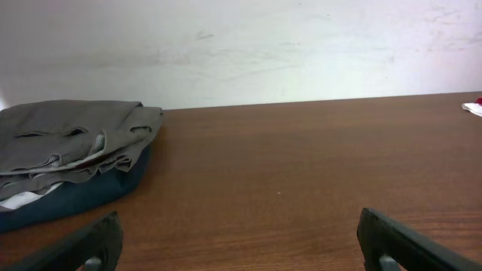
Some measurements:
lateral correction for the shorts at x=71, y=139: left
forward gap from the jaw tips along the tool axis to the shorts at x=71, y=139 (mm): 255
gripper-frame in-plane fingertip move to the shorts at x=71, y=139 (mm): left: 257, down: 93
